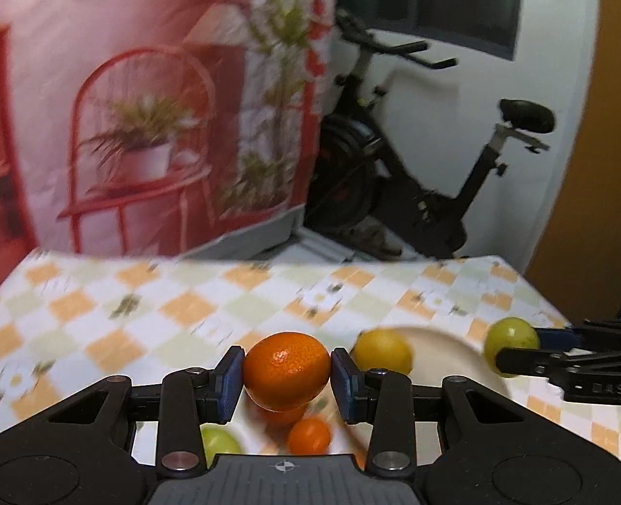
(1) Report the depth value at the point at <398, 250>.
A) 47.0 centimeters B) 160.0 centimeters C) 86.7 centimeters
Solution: B
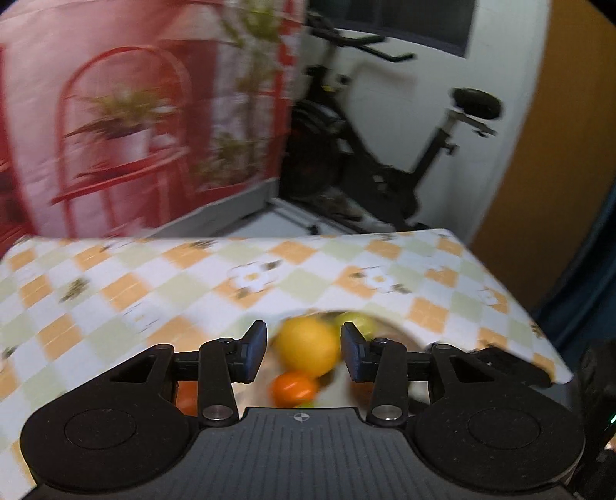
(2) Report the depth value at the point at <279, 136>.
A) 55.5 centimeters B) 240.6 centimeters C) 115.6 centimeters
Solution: C
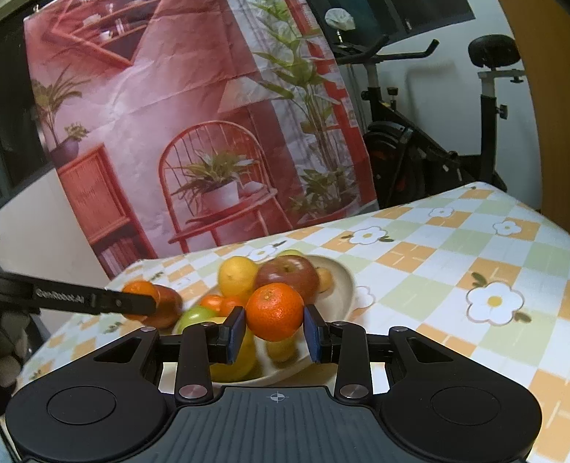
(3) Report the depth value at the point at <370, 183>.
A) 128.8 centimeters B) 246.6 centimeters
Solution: A
